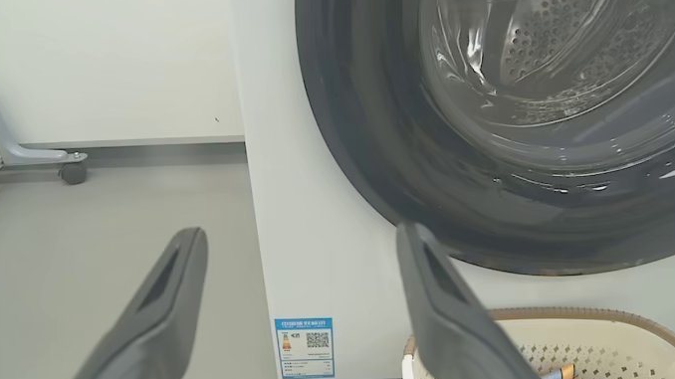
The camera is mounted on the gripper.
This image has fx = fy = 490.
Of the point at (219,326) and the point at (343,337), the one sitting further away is the point at (219,326).
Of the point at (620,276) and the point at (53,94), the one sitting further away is the point at (53,94).
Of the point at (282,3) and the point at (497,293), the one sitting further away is the point at (497,293).
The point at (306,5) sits 35.7cm from the camera.
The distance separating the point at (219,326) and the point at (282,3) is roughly 49.9cm.
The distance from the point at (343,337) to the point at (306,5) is 37.1cm.
